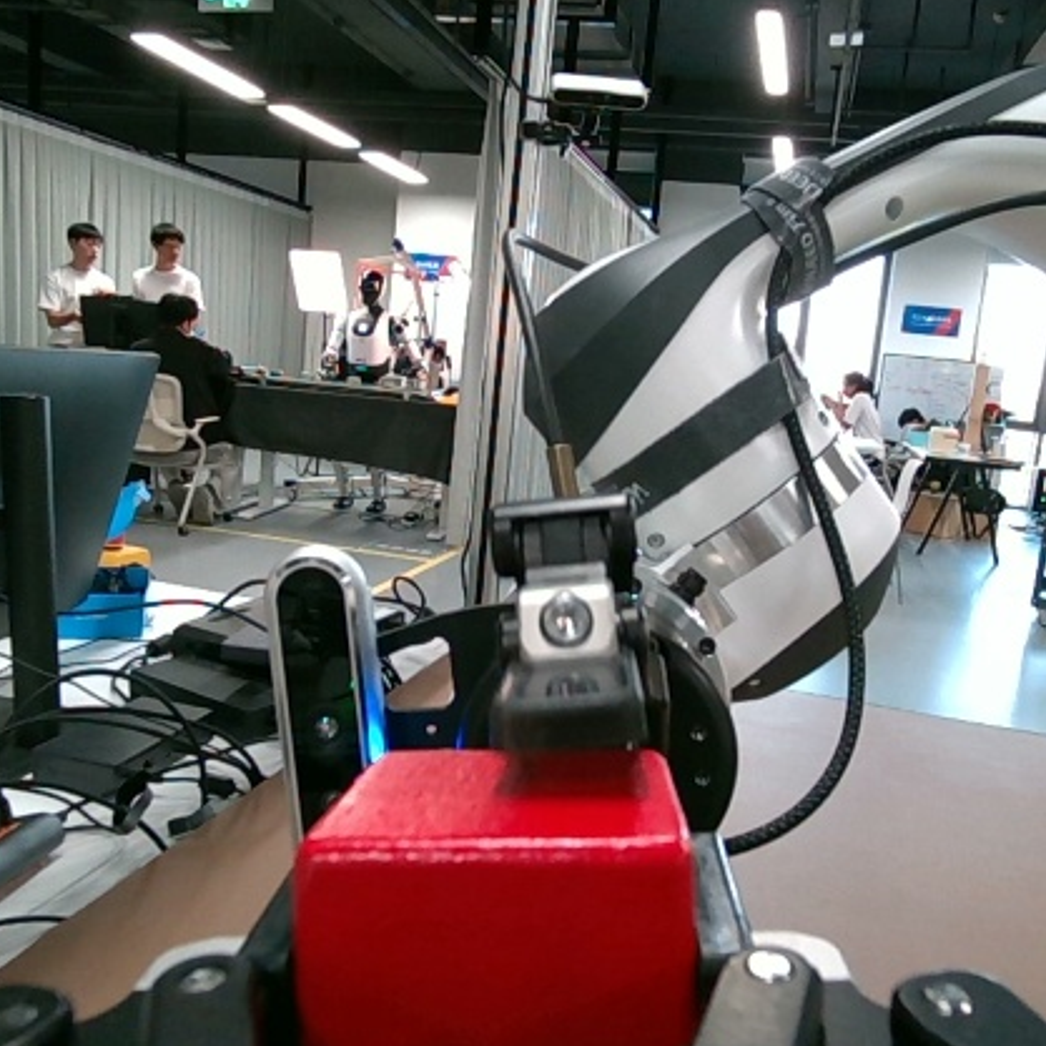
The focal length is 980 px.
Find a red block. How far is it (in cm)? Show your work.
Position in the image: (500, 926)
Edge pixels: (297, 929), (693, 929)
Apparent span = 693 - 297 = 396 px
Physical span ≈ 5.4 cm
Distance = focal length · physical span / apparent span = 980 · 5.4 / 396 = 13.4 cm
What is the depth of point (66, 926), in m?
0.66
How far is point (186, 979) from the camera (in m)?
0.11
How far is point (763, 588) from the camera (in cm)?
36.2
